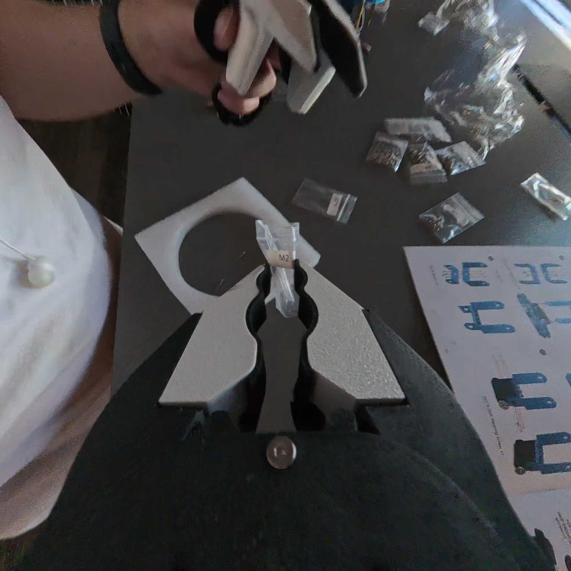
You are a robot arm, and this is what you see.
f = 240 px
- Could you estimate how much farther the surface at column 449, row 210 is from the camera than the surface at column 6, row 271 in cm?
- approximately 13 centimeters
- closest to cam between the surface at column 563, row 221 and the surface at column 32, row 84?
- the surface at column 32, row 84
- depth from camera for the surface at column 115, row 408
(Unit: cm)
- approximately 6 centimeters
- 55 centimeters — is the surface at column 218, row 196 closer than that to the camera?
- yep
